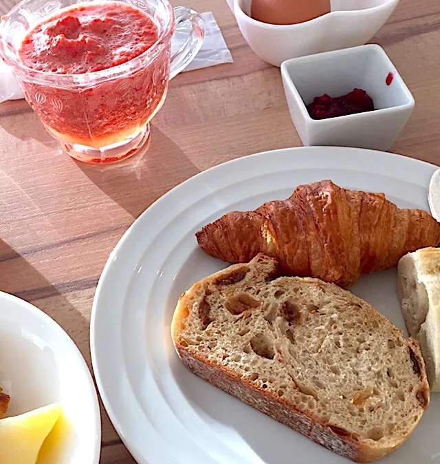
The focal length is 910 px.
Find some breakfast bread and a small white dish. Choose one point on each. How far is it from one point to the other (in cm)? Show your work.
Breakfast bread: at (305, 357), depth ≈ 42.7 cm
Small white dish: at (342, 83), depth ≈ 53.3 cm
Offset in the image plane ≈ 14.9 cm
Depth offset = 53.3 − 42.7 = 10.6 cm
Straight-line distance = √(offset in the image plane² + depth offset²) = √(14.9² + 10.6²) = 18.3 cm
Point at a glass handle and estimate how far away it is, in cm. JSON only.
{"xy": [190, 41], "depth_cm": 52.1}
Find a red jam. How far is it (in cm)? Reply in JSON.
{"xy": [340, 104], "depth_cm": 51.9}
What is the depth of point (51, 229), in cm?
49.1
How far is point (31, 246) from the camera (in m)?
0.48
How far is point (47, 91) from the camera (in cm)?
46.6
